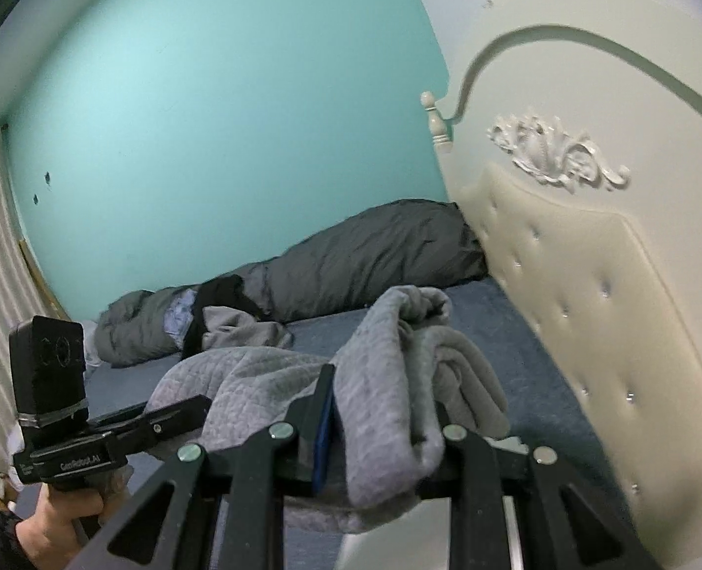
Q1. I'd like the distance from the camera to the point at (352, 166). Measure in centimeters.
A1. 112.8

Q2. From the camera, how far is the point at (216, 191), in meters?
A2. 1.194

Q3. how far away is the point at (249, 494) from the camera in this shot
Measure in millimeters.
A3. 52

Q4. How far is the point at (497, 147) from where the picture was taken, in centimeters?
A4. 54.7

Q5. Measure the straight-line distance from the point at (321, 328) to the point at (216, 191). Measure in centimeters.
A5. 79.7

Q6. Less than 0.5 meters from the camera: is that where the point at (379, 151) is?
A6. no

